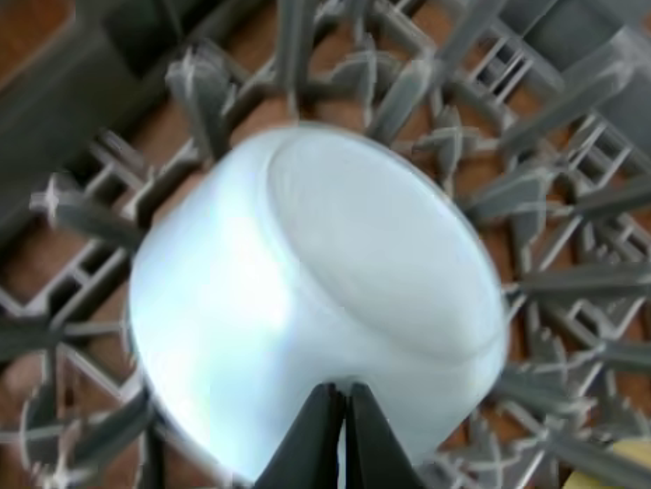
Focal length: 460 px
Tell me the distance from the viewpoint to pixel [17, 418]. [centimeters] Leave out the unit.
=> 19.8
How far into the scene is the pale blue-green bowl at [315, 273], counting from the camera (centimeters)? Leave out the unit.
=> 10.8
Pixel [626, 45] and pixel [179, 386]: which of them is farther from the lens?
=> pixel [626, 45]
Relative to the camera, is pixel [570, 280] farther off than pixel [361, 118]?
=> No.
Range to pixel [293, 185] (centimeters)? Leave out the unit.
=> 12.0
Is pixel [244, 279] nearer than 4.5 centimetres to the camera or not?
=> No.
